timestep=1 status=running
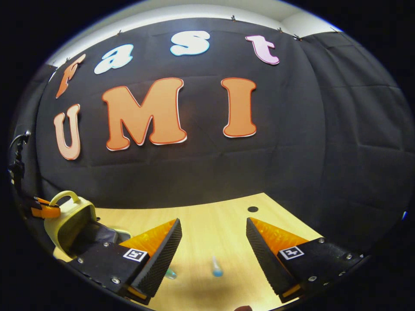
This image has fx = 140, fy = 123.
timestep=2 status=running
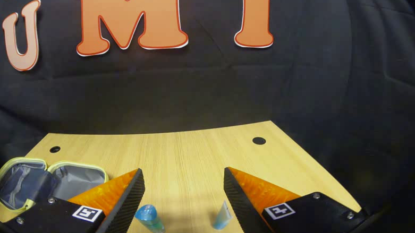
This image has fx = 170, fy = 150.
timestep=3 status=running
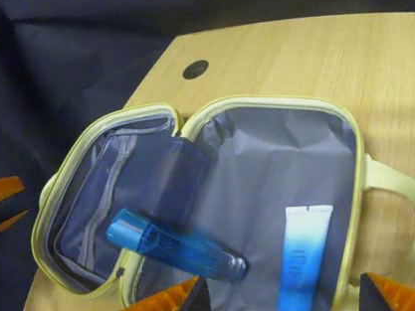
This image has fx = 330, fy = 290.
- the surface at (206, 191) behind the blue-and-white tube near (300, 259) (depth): 5.0 inches
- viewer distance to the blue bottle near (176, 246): 12.3 inches
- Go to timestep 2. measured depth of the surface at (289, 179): 18.2 inches
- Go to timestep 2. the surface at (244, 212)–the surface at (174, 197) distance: 14.9 inches
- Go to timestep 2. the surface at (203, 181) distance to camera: 18.6 inches
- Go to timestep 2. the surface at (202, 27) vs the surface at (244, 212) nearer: the surface at (244, 212)
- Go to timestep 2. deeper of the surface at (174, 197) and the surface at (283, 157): the surface at (283, 157)
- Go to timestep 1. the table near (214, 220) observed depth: 21.6 inches
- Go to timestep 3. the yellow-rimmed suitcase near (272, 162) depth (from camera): 15.2 inches
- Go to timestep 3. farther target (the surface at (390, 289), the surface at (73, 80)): the surface at (73, 80)
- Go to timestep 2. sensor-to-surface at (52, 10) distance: 10.7 inches
